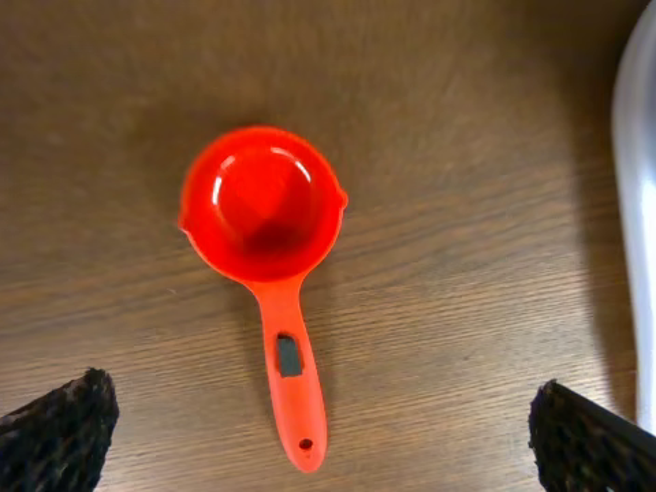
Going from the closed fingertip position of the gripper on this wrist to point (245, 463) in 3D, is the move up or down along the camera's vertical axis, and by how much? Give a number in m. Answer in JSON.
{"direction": "down", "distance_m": 0.066}

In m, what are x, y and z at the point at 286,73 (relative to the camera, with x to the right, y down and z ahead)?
(-0.018, -0.074, 0.190)

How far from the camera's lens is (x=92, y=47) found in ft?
0.602

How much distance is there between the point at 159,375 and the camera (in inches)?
7.75

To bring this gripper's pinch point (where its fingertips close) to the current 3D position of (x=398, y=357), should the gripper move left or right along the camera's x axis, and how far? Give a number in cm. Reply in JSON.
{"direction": "right", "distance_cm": 3.3}

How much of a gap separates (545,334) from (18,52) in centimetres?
26.2

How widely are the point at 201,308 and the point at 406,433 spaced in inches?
4.39

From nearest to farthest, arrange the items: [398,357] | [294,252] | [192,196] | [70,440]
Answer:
[70,440] < [192,196] < [294,252] < [398,357]

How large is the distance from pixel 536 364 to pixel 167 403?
172 mm

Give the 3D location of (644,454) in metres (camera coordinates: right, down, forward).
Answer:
(0.048, 0.032, 0.066)

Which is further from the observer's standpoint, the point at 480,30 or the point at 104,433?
the point at 480,30

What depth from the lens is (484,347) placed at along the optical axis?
20.7cm

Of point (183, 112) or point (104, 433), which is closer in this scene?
point (104, 433)

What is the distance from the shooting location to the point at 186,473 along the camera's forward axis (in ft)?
0.662

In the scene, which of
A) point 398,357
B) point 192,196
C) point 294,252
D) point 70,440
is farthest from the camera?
point 398,357

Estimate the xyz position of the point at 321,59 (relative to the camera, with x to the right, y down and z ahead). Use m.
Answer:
(-0.003, -0.080, 0.191)

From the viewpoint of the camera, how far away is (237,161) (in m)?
0.179

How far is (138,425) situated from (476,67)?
220mm

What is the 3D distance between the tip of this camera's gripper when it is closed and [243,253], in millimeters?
100

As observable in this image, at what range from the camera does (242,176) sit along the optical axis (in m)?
0.184

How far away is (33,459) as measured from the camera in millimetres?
69

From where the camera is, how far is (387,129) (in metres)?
0.195

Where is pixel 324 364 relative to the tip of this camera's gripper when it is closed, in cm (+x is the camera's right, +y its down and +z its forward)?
(-0.1, 2.0, 10.7)

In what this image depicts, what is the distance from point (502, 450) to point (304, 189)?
6.17 inches

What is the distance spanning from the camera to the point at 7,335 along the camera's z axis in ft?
0.626

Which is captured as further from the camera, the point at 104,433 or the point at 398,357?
the point at 398,357

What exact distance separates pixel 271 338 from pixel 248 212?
53 mm
